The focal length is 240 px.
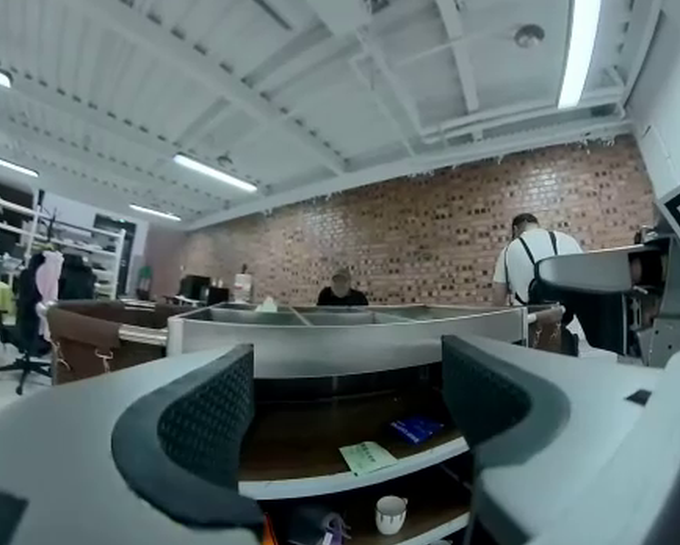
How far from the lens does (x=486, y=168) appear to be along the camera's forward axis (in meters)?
2.092

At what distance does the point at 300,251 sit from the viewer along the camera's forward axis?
3.487 metres

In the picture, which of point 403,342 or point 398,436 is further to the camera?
point 398,436

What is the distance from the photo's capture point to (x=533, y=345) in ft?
1.776

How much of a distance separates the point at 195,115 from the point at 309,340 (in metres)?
2.976

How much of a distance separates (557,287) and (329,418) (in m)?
0.653

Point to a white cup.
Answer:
[392, 514]

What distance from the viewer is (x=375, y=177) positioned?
2835 millimetres

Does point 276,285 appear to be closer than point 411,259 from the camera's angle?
No

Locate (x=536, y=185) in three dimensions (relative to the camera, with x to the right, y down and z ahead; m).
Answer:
(1.955, -0.783, 1.801)

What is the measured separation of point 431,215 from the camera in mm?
2414

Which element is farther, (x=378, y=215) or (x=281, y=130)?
(x=378, y=215)

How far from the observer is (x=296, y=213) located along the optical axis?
3.631m

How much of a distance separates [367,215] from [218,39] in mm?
2404

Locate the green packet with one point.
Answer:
(367, 458)

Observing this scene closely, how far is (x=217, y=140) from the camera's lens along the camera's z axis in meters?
2.612

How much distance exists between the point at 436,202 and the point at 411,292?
1017mm

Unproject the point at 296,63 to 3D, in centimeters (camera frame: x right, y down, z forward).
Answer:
(-38.8, -170.5, 147.3)

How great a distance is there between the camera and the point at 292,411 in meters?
0.668
